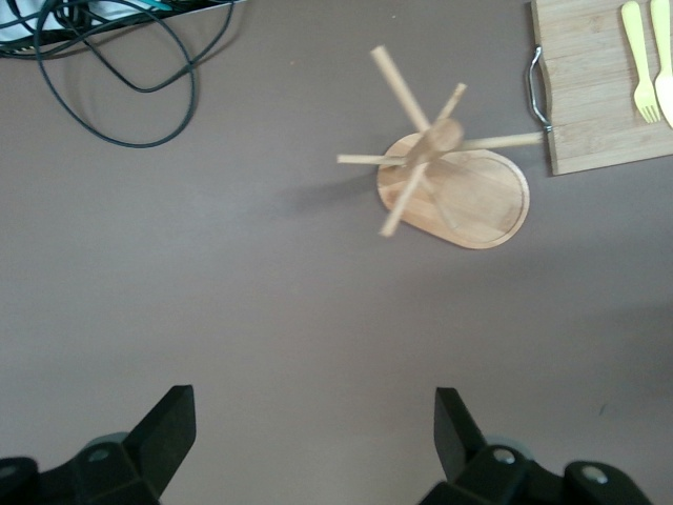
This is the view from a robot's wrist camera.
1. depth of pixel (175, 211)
Roughly 23.8 in.
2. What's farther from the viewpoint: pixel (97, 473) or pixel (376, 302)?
Pixel (376, 302) is the more distant one.
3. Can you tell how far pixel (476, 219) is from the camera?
That's 22.8 in.
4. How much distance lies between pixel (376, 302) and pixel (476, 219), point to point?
I get 7.4 in.
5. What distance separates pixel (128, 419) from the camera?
The camera is 25.3 in from pixel (128, 419).
